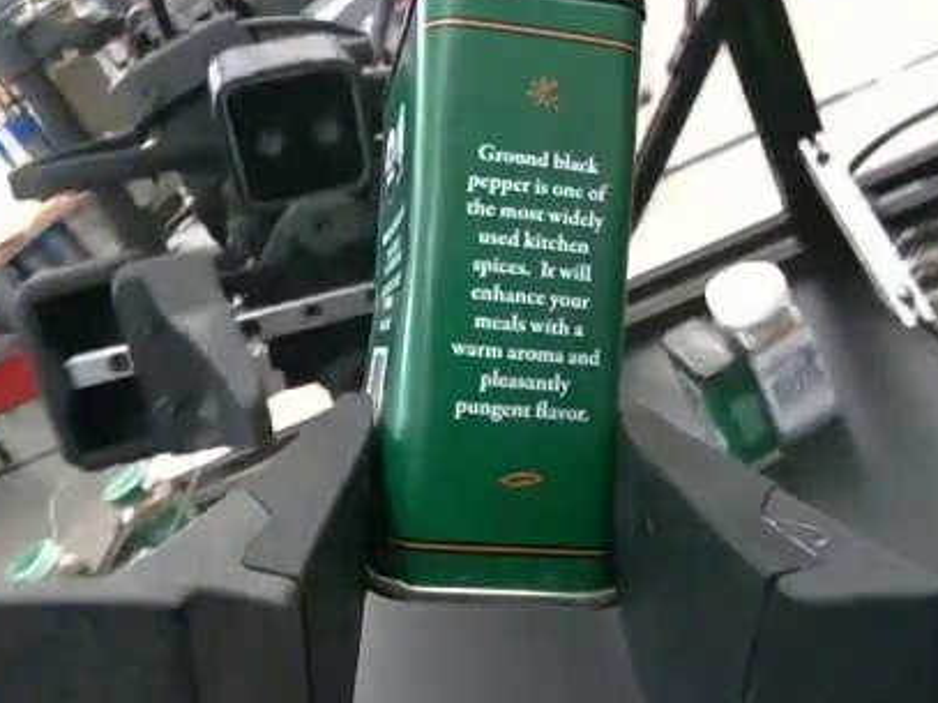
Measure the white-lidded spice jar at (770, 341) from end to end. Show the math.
Actual size ≈ 11.6 cm
Endpoints: (732, 265), (815, 430)
Size in pixels = √((815 − 732)² + (430 − 265)²) = 185 px
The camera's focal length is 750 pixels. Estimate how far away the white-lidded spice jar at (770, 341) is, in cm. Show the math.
Depth = focal length × actual size / size in pixels = 750 × 11.6 / 185 = 47.0 cm
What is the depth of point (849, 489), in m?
0.426
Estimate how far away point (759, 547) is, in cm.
6.3
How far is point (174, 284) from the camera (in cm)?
19.3
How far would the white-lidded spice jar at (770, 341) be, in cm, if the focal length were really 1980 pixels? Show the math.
Depth = focal length × actual size / size in pixels = 1980 × 11.6 / 185 = 124.2 cm
